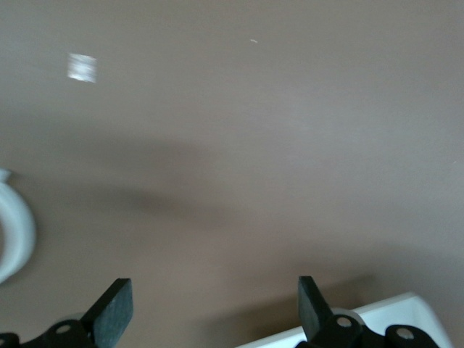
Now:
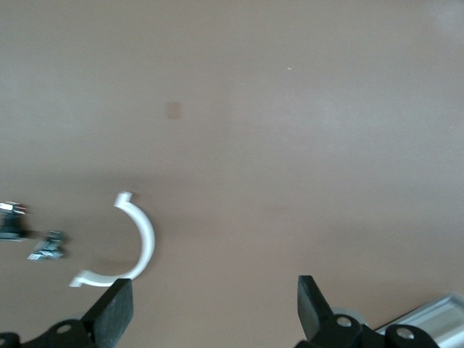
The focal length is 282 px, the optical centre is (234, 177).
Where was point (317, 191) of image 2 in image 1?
[264, 215]
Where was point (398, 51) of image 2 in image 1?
[408, 47]
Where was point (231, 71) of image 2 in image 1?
[172, 28]
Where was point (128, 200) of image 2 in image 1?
[4, 180]
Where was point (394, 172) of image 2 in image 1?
[370, 209]
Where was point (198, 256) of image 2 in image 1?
[92, 269]
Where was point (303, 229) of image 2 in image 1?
[236, 260]
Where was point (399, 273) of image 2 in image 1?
hidden
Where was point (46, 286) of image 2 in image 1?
out of view
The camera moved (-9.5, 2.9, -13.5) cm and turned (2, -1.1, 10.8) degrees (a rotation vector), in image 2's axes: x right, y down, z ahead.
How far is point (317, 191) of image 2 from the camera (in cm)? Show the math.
Same point in image 1: (264, 215)
Lens distortion: small
Corrected for the turn = (264, 215) rotated by (-2, 1.1, -10.8) degrees = (277, 218)
Disparity in x = 277 - 317 = -40 px
Pixels from centre = 277 - 234 = 43 px
Depth = (focal length * move right - pixels from centre * move ahead) / disparity = (282 * (-9.5) - 43 * (-13.5)) / (-40) = (-2679 - (-580.5)) / (-40) = -2098.5 / (-40) = 52.5 cm
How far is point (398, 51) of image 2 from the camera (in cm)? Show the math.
Same point in image 1: (408, 47)
Lens distortion: small
Corrected for the turn = (408, 47) rotated by (-2, 1.1, -10.8) degrees = (386, 27)
Disparity in y = 27 - 51 = -24 px
Pixels from centre = 27 - 177 = -150 px
Depth = (focal length * move down - pixels from centre * move ahead) / disparity = (282 * 2.9 - (-150) * (-13.5)) / (-24) = (817.8 - 2025) / (-24) = -1207.2 / (-24) = 50.3 cm
